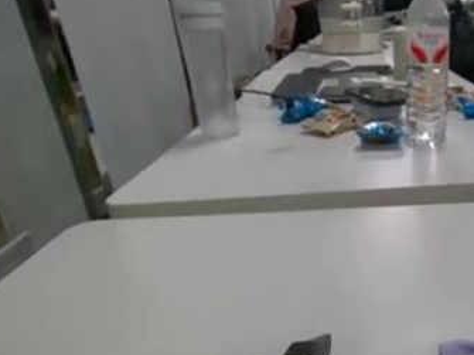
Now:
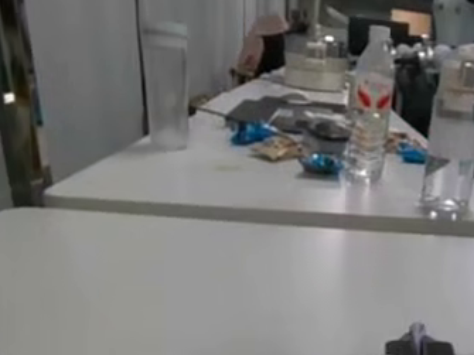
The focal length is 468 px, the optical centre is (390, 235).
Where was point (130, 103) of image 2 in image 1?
[177, 95]
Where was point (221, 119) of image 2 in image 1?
[267, 98]
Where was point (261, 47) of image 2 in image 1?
[293, 18]
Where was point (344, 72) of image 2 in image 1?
[382, 31]
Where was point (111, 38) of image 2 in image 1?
[149, 32]
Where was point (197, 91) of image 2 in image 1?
[238, 73]
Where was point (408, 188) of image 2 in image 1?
out of view
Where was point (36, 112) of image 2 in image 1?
[86, 120]
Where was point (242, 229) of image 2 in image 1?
[311, 218]
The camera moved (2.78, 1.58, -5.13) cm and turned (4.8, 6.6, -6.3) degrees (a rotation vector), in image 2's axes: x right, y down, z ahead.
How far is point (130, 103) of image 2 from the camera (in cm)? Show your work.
In image 1: (177, 95)
Lens distortion: small
Without the rotation = (177, 95) rotated by (-4.8, -6.6, 6.3) degrees = (130, 104)
Disparity in y = 104 - 103 = 1 px, too small to triangulate
Estimated depth ~ 249.6 cm
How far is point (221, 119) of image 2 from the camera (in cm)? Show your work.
In image 1: (267, 98)
Lens distortion: small
Without the rotation = (267, 98) rotated by (-4.8, -6.6, 6.3) degrees = (225, 120)
Disparity in x = 225 - 221 = 4 px, too small to triangulate
Estimated depth ~ 107.4 cm
